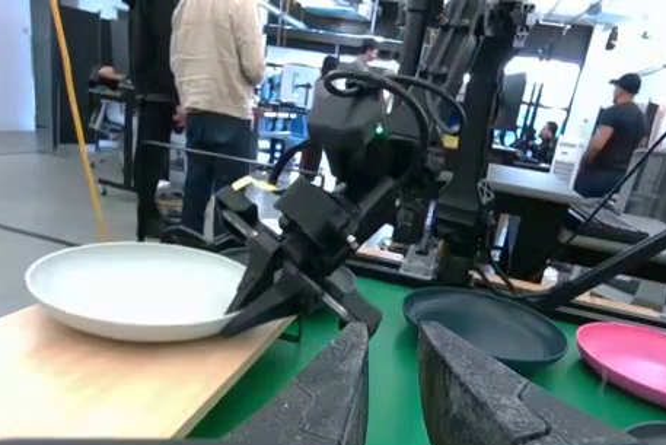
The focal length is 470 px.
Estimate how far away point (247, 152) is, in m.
2.60
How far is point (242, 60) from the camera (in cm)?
234.1
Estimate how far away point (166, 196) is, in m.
3.32
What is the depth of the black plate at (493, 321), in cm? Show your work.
True span ≈ 19.5 cm
Edge pixels: (415, 292), (562, 356)
Apparent span = √((562 - 415)² + (356 - 292)²) = 160 px
Distance from the camera = focal length · true span / apparent span = 470 · 19.5 / 160 = 57.3 cm
